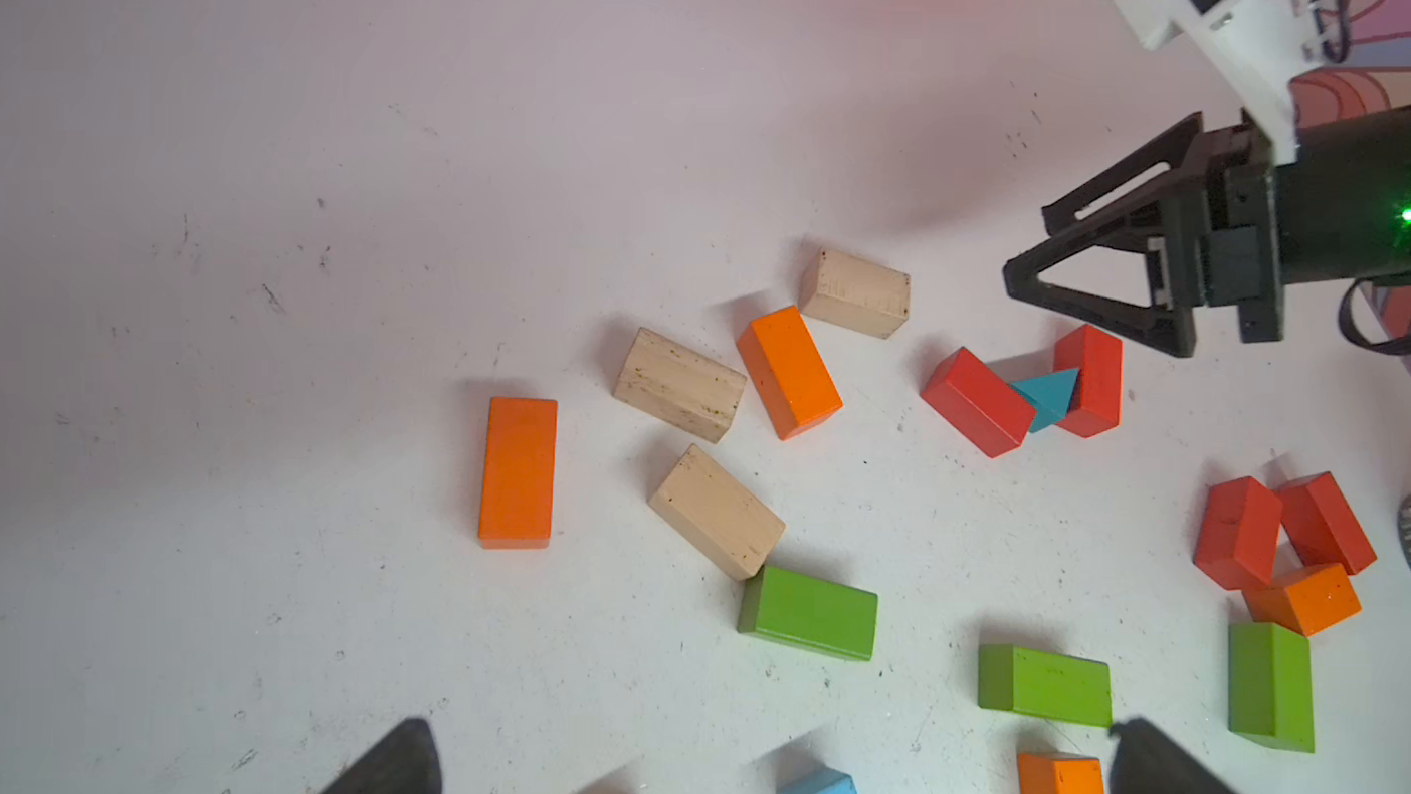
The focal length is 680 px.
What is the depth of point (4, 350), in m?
0.278
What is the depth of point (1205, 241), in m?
0.262
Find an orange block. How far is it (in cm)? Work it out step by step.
Location: (523, 420)
Edges: (514, 548), (522, 398)
Size in pixels = sqrt((522 - 514)^2 + (548 - 398)^2) = 150 px
True size ≈ 6.2 cm
Depth = focal length * true size / size in pixels = 680 * 6.2 / 150 = 28.1 cm
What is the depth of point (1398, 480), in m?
0.521
